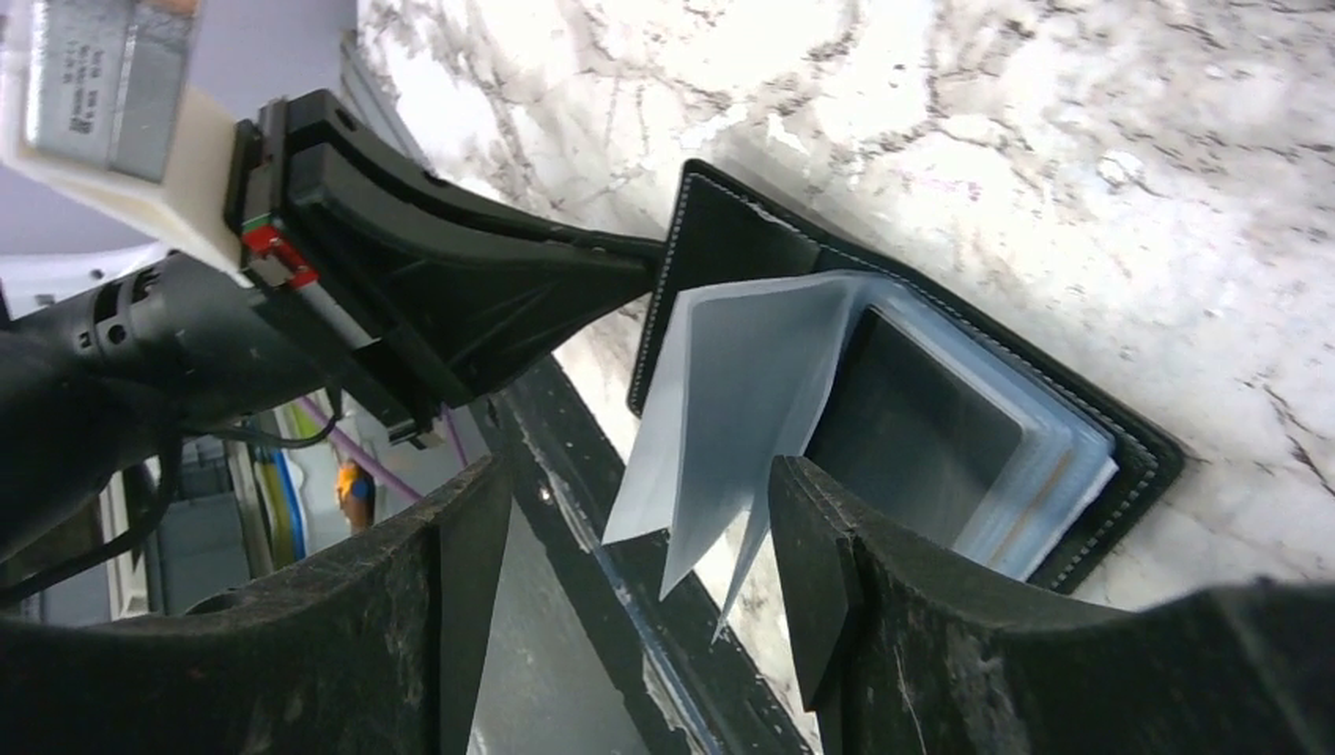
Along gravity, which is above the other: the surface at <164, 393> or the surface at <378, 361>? Of the surface at <164, 393> and the surface at <378, 361>, the surface at <164, 393> is higher.
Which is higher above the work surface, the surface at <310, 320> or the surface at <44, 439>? Of the surface at <310, 320> and the surface at <44, 439>, the surface at <44, 439> is higher.
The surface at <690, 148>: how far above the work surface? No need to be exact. Measured up from the work surface, the surface at <690, 148> is at 0in.
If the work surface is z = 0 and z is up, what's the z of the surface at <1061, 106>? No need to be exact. The surface at <1061, 106> is 0in above the work surface.
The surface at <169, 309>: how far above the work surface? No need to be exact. Relative to the work surface, the height of the surface at <169, 309> is 6in.
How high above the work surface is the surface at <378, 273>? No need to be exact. The surface at <378, 273> is 4in above the work surface.
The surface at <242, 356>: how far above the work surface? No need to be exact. The surface at <242, 356> is 6in above the work surface.
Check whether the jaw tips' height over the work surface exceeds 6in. No.
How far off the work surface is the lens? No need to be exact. The lens's height over the work surface is 6in.
